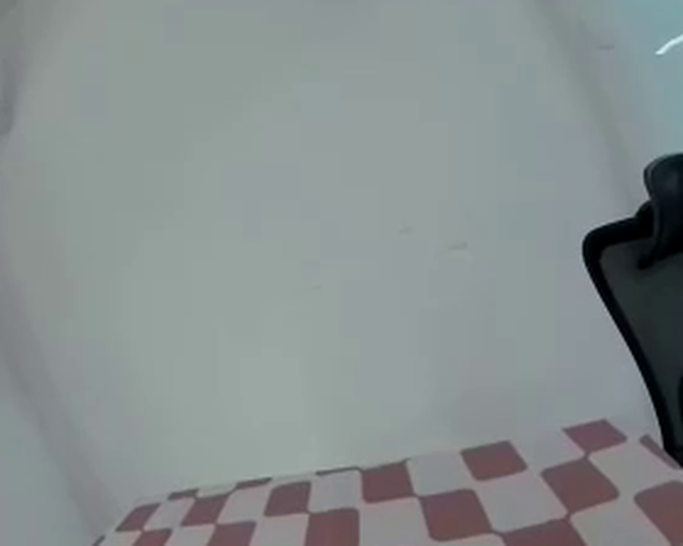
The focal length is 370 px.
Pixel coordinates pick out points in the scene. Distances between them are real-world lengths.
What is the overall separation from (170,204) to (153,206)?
0.192ft

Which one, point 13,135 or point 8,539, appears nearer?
point 8,539

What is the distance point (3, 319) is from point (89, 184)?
2.329 ft

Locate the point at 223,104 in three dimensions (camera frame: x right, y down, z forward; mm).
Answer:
(-290, -484, 1030)

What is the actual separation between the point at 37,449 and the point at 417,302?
1526 mm

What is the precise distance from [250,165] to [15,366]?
1.238 m

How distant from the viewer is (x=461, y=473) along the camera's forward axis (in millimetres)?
434

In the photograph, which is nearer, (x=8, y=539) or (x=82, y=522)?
(x=8, y=539)

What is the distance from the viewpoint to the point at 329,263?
40.51 inches

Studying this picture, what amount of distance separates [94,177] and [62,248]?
0.278 meters

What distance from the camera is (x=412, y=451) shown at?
102.2 centimetres

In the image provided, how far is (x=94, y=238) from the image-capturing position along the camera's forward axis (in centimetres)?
106.4

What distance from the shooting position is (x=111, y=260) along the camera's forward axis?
1.060 meters

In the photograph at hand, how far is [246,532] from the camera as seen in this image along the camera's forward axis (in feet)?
1.256

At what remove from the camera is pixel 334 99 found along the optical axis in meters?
1.017

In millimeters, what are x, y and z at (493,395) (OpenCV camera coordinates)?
(421, 299, 1011)

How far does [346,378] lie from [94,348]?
0.863m

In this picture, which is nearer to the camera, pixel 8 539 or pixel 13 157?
pixel 8 539

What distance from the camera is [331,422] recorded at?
1.035m

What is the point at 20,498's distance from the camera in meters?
0.853

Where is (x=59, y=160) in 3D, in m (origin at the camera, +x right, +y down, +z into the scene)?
(-0.894, -0.458, 1.062)
